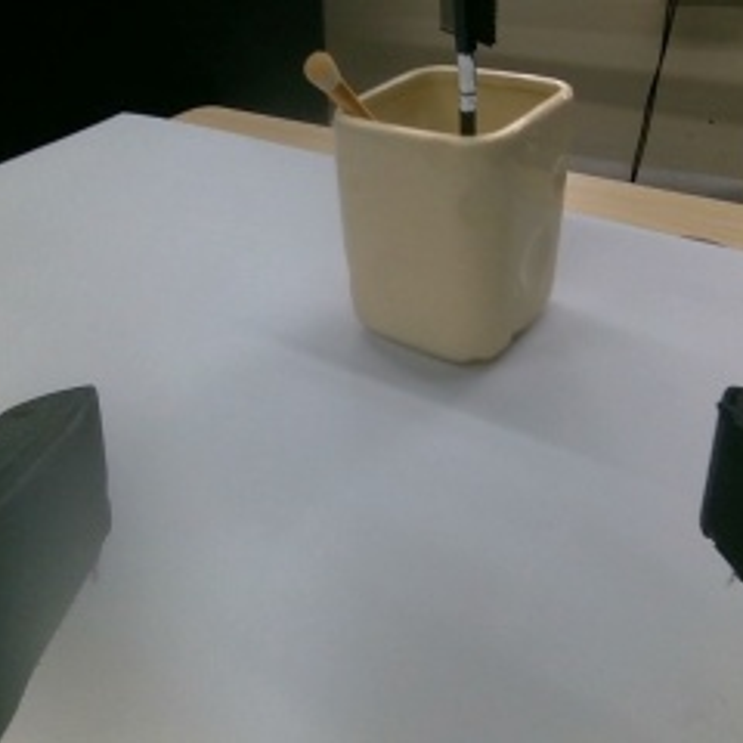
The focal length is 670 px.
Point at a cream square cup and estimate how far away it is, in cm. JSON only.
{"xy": [450, 196], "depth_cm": 25.7}
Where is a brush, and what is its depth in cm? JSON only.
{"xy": [320, 69], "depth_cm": 26.6}
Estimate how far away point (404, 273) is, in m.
0.295
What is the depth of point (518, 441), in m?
0.275
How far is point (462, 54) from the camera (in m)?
0.227
